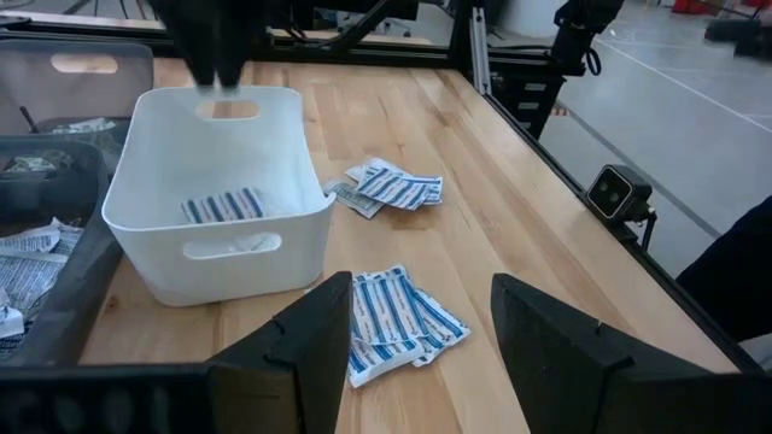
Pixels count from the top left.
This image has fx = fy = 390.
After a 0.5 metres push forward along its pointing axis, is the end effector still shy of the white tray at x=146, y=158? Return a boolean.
false

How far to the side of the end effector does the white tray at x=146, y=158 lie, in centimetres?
The lateral shift required before the jaws line up with the white tray at x=146, y=158 is 20.8 centimetres to the left.

